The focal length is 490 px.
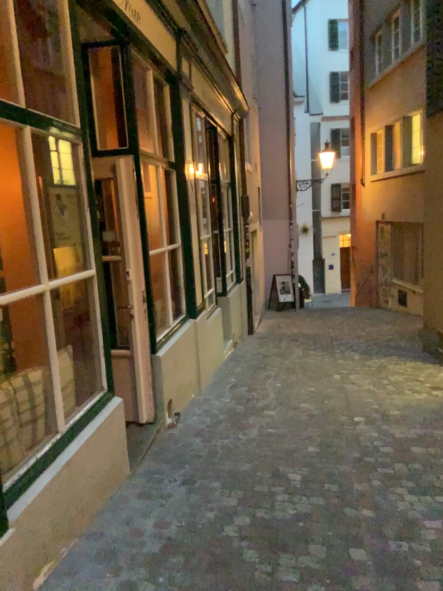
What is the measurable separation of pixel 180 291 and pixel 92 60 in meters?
2.30

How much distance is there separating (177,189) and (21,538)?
3489 mm

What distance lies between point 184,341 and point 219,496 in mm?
1817

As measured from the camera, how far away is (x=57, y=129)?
234cm

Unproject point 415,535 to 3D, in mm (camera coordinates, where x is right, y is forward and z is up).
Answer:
(962, 2404, -1218)

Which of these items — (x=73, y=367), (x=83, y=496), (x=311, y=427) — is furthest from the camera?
(x=311, y=427)

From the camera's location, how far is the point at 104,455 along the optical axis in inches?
108

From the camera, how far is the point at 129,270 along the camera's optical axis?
3619mm

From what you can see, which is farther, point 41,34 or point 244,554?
point 41,34

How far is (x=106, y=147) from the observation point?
3.28 m

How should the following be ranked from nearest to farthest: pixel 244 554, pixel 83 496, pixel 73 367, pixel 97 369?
pixel 244 554 → pixel 83 496 → pixel 73 367 → pixel 97 369

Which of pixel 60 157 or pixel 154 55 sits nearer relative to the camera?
pixel 60 157

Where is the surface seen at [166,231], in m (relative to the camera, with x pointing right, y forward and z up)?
(-0.50, 4.47, 0.53)

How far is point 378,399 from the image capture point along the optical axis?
4613 millimetres

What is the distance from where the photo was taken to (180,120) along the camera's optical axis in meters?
4.85

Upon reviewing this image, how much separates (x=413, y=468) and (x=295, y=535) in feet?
3.84

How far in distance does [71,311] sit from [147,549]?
127 cm

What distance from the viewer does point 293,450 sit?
11.4ft

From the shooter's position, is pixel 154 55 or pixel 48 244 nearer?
pixel 48 244

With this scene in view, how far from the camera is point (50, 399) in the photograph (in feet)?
7.77

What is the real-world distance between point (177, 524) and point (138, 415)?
1437 mm

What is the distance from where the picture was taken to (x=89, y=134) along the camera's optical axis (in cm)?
287

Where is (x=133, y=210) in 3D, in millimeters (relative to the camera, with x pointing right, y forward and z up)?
(-647, 3633, 589)
